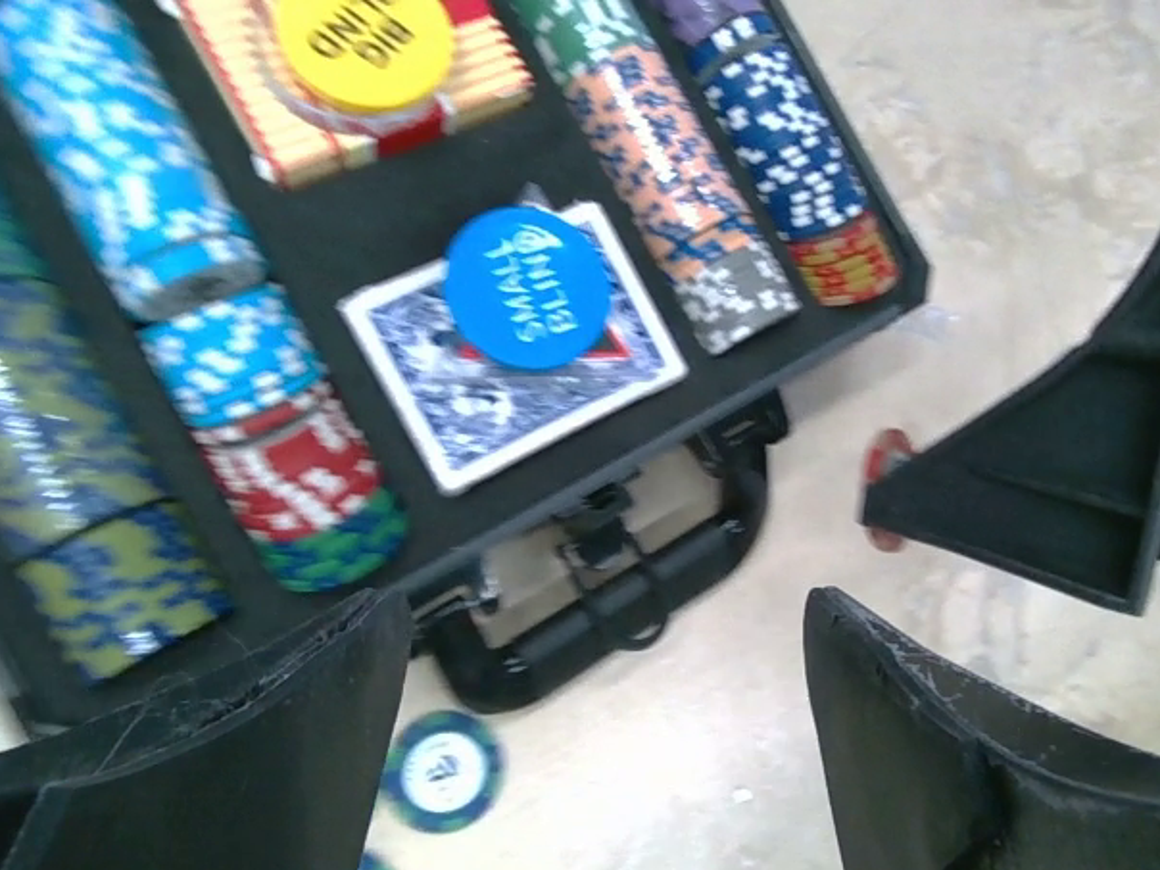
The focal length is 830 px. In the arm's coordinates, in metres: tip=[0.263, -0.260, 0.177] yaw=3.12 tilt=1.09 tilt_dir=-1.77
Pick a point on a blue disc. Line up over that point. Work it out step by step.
Blue disc: at (529, 287)
Where the gripper would land: (493, 633)
Error right in the picture ≈ -0.001 m
Error up in the picture ≈ 0.099 m
Picture right, in the arm's axes = (cos(yaw), sin(yaw)) = (cos(3.12), sin(3.12)) = (-1.000, 0.022)
Picture up, in the arm's axes = (-sin(yaw), cos(yaw)) = (-0.022, -1.000)
Move = error right * picture right + error up * picture up = -0.001 * (-1.000, 0.022) + 0.099 * (-0.022, -1.000) = (-0.001, -0.099) m
Target = tip + move = (0.263, -0.260) + (-0.001, -0.099) = (0.262, -0.359) m
Distance to move = sqrt((-0.001)^2 + (-0.099)^2) = 0.099 m
Lined up already (within 0.02 m)? 0.099 >= 0.02, so no
